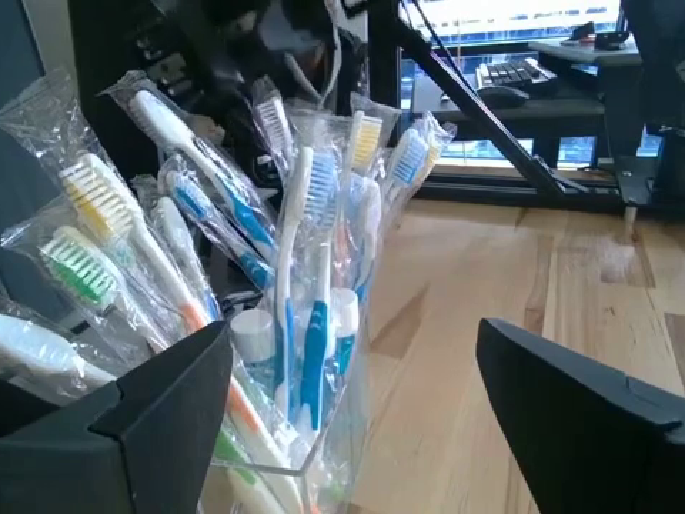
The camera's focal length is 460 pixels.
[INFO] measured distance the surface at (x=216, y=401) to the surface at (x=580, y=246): 507 millimetres.
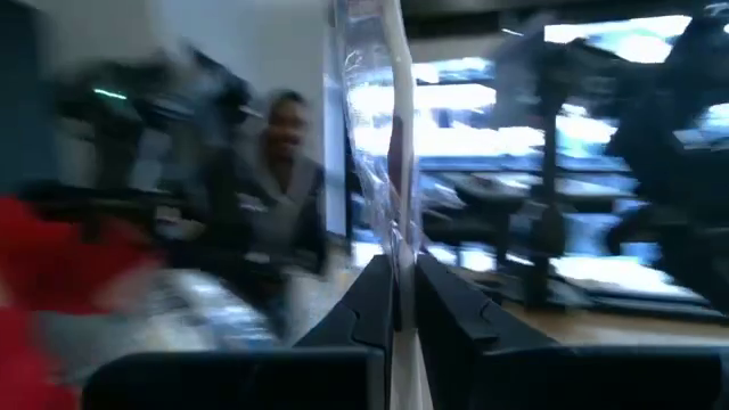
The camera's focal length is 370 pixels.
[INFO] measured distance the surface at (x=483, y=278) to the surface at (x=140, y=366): 771 millimetres.
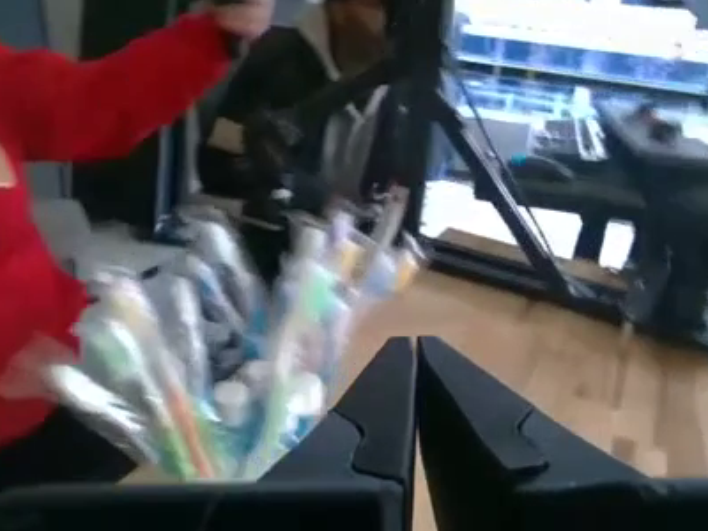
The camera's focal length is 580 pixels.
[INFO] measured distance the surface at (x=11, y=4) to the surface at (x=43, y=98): 1598 millimetres.
